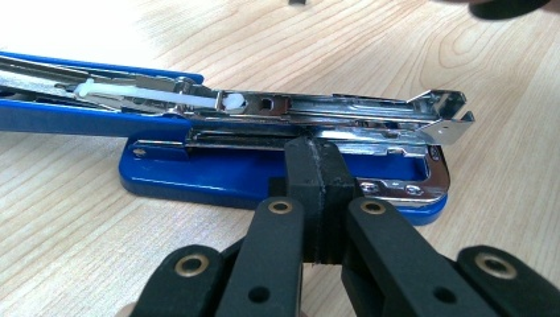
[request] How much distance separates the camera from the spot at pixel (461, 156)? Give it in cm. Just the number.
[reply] 14.3
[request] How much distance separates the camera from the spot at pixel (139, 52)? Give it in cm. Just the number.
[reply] 16.3
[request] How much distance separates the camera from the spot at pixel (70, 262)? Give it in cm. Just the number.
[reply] 9.9
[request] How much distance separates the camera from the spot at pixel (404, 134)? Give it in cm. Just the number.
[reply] 10.9
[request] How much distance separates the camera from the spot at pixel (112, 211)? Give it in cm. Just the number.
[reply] 11.0
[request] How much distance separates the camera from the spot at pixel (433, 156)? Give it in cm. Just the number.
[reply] 11.9
